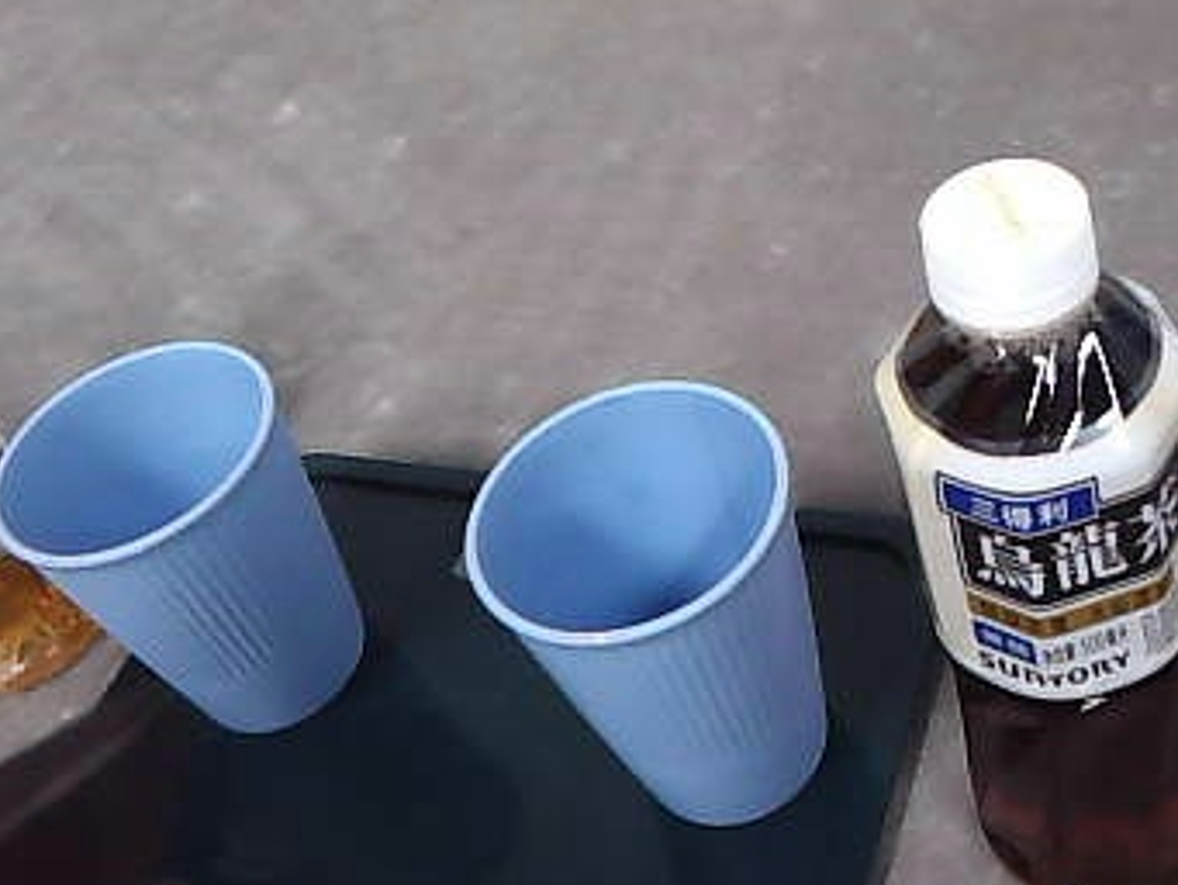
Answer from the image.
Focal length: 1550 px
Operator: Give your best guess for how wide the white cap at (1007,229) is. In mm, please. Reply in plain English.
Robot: The white cap at (1007,229): about 30 mm.
